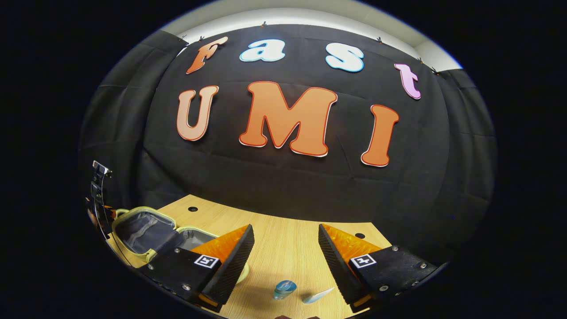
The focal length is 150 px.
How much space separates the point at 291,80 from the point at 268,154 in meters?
0.36

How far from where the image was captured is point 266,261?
0.36m

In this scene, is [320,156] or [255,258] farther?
[320,156]

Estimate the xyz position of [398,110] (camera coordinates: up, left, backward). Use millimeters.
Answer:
(275, -509, -448)

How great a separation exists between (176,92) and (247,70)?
1.540ft

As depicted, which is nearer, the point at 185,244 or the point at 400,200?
the point at 185,244

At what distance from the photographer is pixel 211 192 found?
63.1cm

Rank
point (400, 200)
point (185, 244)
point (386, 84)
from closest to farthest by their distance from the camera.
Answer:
point (185, 244), point (386, 84), point (400, 200)

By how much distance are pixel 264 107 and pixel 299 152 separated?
237mm

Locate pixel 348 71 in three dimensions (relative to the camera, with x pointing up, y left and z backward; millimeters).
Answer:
(448, -271, -447)

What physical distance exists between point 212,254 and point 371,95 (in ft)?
2.28

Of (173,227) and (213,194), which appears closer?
(173,227)

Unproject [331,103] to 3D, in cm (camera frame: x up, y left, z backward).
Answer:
(26.1, -17.5, -47.7)

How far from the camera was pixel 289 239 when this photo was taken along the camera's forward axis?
498mm

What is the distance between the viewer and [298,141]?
0.51 meters

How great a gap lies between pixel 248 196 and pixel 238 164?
17.2 cm

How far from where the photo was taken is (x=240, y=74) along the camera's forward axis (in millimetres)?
497

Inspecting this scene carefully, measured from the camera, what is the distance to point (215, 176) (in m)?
0.60

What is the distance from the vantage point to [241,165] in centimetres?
56.9

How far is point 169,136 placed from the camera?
1.871 ft

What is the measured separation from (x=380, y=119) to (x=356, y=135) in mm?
149

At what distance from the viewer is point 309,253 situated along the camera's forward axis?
419mm

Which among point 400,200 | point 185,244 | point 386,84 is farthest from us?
point 400,200
